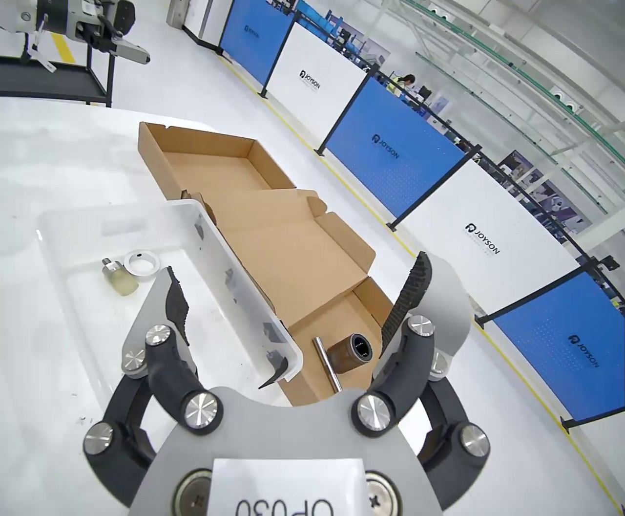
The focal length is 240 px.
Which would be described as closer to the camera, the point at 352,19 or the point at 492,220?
the point at 492,220

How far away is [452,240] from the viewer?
2.453 meters

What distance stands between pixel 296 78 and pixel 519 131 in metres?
3.374

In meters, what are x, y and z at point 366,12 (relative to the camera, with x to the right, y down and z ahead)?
(1.267, -4.221, 3.939)

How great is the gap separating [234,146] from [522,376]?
321.4 centimetres

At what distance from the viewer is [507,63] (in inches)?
126.55

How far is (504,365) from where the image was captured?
2098 millimetres

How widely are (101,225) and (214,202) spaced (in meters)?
0.177

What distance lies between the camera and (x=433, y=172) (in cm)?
239.6

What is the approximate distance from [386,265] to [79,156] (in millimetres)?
2117

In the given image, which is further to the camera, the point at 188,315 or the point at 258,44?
the point at 258,44

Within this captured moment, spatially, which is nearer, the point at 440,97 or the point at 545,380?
the point at 545,380

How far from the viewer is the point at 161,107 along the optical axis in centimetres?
202.2

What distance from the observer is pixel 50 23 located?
0.956 feet

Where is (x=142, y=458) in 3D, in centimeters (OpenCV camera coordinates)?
(-4.3, 5.8, 6.5)

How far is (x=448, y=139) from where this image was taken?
88.84 inches

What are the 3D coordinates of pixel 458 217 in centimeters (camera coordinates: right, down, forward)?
(166.9, -34.5, 237.2)

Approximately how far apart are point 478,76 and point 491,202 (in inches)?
111.16

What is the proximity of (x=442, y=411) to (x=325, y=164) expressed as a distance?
3083mm

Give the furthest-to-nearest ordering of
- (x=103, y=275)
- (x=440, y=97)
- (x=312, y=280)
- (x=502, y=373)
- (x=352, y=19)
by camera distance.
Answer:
(x=352, y=19) → (x=440, y=97) → (x=502, y=373) → (x=312, y=280) → (x=103, y=275)

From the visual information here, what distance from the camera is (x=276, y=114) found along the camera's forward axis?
3.255 m

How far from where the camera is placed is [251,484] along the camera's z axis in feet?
0.156

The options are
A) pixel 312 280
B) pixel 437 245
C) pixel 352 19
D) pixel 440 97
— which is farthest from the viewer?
pixel 352 19
